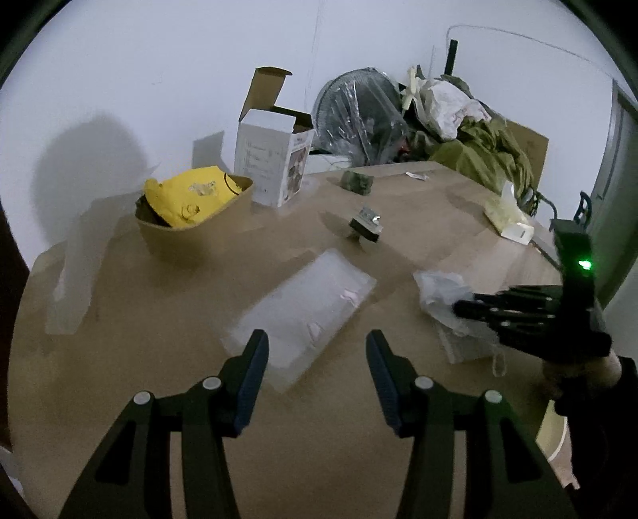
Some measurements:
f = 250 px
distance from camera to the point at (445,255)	13.7 in.
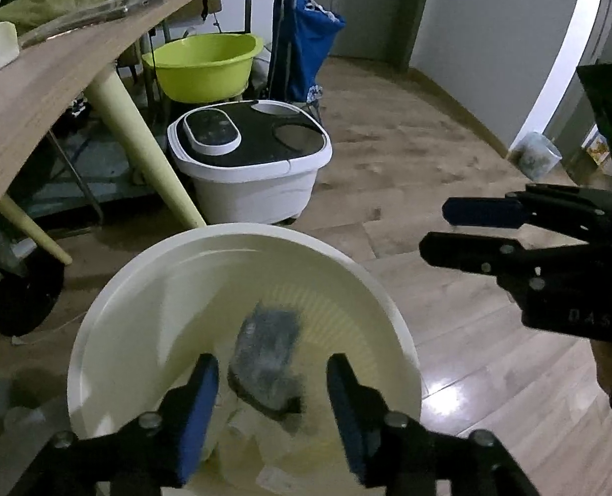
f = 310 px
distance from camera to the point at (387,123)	63.0 in.
